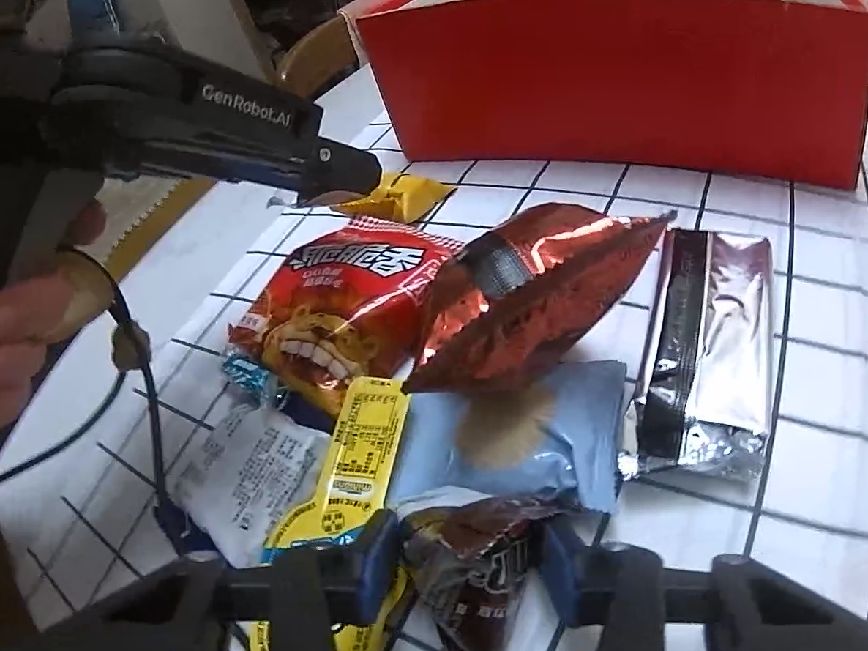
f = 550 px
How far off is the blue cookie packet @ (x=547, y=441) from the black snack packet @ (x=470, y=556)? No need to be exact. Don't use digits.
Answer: Six centimetres.
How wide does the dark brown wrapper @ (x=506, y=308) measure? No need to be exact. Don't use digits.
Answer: Four centimetres.
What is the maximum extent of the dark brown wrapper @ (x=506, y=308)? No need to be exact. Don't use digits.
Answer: Seven centimetres.
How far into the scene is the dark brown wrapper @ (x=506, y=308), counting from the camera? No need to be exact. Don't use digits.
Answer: Fourteen centimetres.
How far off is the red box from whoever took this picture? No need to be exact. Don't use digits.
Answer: Twenty centimetres.
